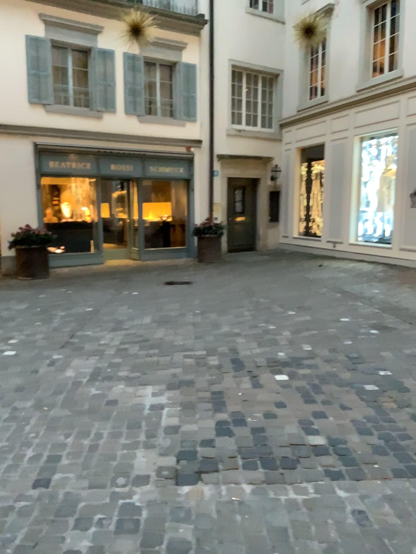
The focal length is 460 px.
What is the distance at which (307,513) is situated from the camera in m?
2.03

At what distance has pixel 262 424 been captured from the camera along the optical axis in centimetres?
284

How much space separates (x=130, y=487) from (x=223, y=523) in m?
0.51

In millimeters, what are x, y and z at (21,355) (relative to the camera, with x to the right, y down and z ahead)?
(-1652, 749, 4125)

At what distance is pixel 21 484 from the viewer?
225 cm

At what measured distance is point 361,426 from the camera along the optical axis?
2799 mm

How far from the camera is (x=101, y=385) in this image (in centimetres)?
342

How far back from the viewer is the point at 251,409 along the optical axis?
305cm

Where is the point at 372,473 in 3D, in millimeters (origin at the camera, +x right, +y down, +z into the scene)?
(834, 1024, 2332)

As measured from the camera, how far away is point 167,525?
1.95 m

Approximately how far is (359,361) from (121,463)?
2.24 meters

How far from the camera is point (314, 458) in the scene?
2.46m

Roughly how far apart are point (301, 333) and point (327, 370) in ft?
3.21

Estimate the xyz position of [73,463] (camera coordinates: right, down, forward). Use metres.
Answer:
(-0.70, 1.01, 2.42)

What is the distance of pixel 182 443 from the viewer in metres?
2.62

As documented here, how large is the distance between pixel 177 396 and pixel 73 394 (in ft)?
2.42
